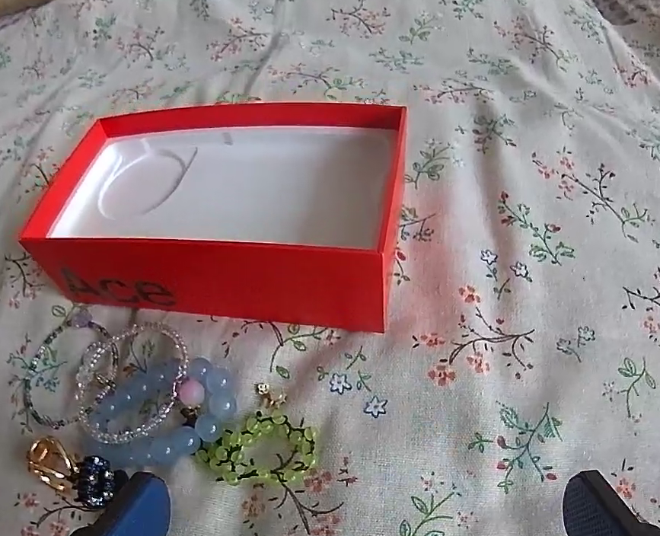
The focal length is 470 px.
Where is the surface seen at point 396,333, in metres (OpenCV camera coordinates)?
(0.030, 0.029, 0.206)

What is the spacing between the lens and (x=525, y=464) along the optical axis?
0.167 metres

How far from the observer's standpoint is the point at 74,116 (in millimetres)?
353

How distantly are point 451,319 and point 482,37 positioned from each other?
301 mm

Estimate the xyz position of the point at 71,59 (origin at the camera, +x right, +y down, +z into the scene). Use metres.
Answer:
(-0.297, -0.249, 0.442)

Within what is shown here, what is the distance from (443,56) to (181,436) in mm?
353

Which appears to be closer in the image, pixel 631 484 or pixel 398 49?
pixel 631 484

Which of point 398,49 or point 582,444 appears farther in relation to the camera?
point 398,49

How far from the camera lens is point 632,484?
15.4 centimetres

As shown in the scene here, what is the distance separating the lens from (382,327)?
0.658 feet

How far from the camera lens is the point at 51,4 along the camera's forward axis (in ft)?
1.419

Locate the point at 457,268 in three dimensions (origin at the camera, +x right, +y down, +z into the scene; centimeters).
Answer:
(6.2, -0.1, 22.3)

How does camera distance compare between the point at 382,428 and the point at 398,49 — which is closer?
the point at 382,428

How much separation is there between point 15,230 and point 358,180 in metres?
0.239

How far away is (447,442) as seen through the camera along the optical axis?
176mm

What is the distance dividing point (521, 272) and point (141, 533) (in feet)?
0.663

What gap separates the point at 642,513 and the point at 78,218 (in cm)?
30.6

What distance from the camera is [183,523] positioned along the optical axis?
0.157 meters

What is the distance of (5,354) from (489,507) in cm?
26.4

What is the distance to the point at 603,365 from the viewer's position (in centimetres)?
18.8

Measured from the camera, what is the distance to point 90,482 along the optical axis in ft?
0.539

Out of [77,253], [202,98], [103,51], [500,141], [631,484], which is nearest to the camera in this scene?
[631,484]

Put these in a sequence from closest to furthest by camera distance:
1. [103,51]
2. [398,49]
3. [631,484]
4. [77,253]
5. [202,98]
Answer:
[631,484], [77,253], [202,98], [398,49], [103,51]
